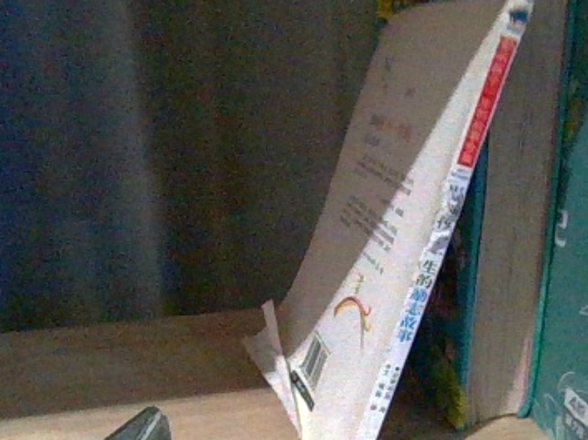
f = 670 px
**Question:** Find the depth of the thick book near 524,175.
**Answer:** Approximately 28.3 cm

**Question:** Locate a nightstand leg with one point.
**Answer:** Can't see any nightstand leg

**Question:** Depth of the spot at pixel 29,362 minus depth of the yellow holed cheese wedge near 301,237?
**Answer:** No yellow holed cheese wedge in view

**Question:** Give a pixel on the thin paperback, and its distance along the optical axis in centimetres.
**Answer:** 406,258, 25.1 cm

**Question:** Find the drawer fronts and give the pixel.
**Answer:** Not found

